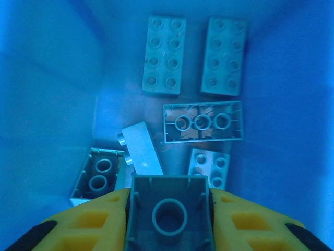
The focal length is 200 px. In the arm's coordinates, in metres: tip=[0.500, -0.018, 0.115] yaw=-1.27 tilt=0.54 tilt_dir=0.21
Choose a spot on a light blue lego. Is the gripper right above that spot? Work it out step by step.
Light blue lego: pixel (169, 194)
Where the gripper would land: (169, 199)
Gap right in the picture ~ 0.000 m
Gap up in the picture ~ 0.005 m
Picture right, in the arm's axes = (cos(yaw), sin(yaw)) = (cos(-1.27), sin(-1.27)) = (0.296, -0.955)
Picture up, in the arm's axes = (-sin(yaw), cos(yaw)) = (0.955, 0.296)
Move = gap right * picture right + gap up * picture up = 0.000 * (0.296, -0.955) + 0.005 * (0.955, 0.296) = (0.005, 0.001) m
Goal = tip + move = (0.500, -0.018) + (0.005, 0.001) = (0.505, -0.017) m
Distance to move = sqrt(0.005**2 + 0.001**2) = 0.005 m
Lined up (within 0.02 m)? 0.005 < 0.02, so yes
